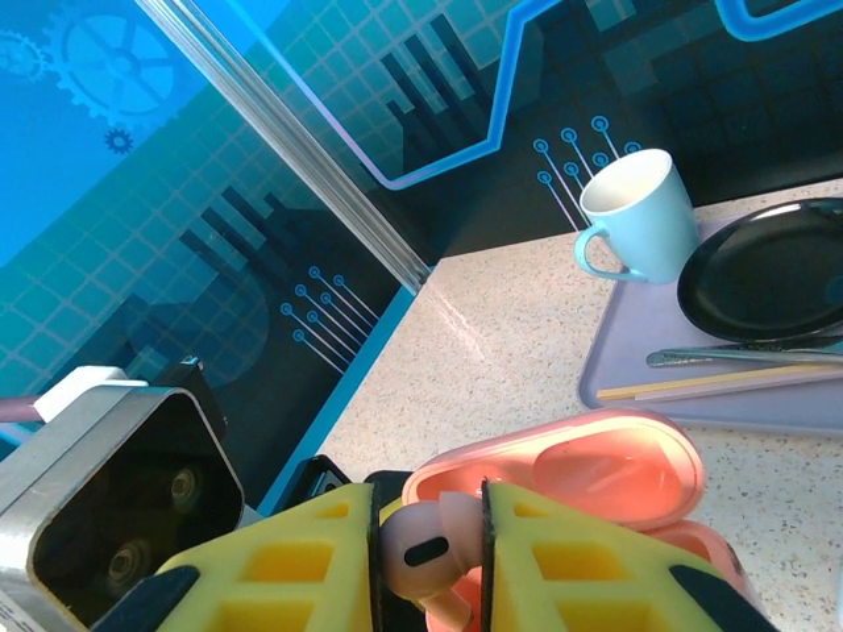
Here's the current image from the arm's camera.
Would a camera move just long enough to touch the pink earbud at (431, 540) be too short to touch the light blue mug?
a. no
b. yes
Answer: b. yes
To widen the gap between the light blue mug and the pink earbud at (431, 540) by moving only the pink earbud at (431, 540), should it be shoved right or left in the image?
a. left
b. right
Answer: a. left
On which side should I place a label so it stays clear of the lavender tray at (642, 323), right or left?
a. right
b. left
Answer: b. left
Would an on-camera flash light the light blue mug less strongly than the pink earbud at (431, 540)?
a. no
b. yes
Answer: b. yes
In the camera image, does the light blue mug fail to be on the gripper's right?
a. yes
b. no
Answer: b. no
